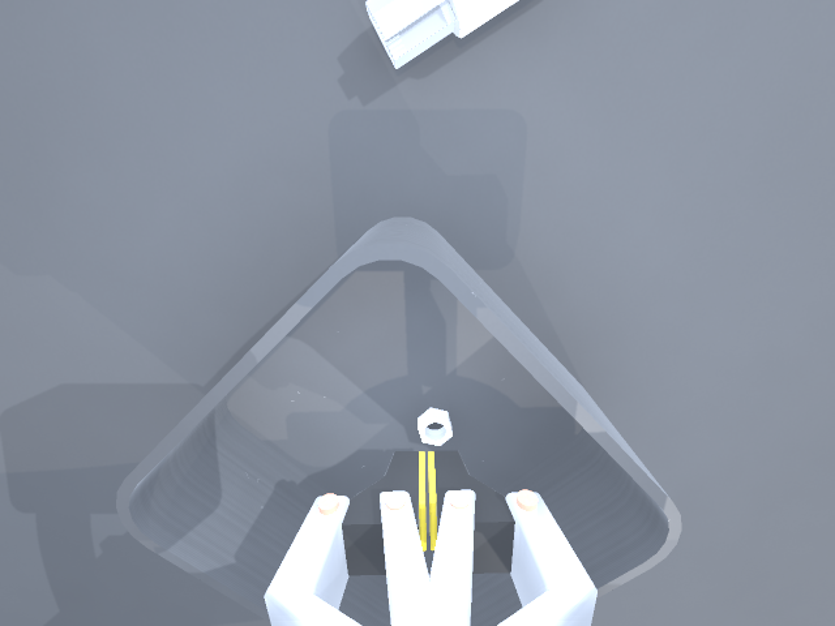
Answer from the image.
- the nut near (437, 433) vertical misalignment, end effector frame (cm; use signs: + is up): 0.3
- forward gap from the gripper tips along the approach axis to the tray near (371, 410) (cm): 1.5
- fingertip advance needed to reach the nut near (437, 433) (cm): 1.3
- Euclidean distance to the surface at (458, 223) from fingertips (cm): 7.0
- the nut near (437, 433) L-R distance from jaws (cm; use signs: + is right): 0.4
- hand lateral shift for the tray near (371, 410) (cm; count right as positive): -1.7
